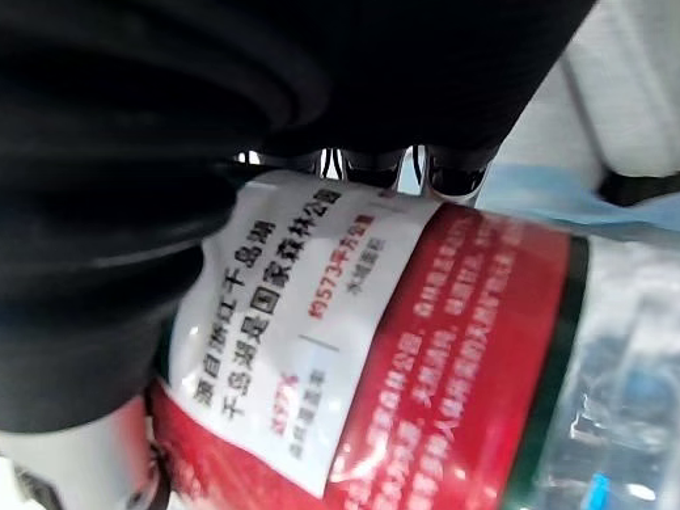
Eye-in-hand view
camera depth of the red-and-white label at pixel (x=376, y=388) - 6cm
measured depth of the spot at pixel (x=461, y=349) - 6cm
the spot at pixel (x=309, y=243) distance from lens - 7cm
distance between the spot at pixel (x=351, y=462) and the spot at pixel (x=452, y=361) - 2cm
Euclidean the red-and-white label at pixel (x=376, y=388)–the spot at pixel (x=376, y=447) - 1cm
the spot at pixel (x=351, y=462) camera range - 6cm
Euclidean the spot at pixel (x=620, y=352)–the spot at pixel (x=433, y=303) - 3cm
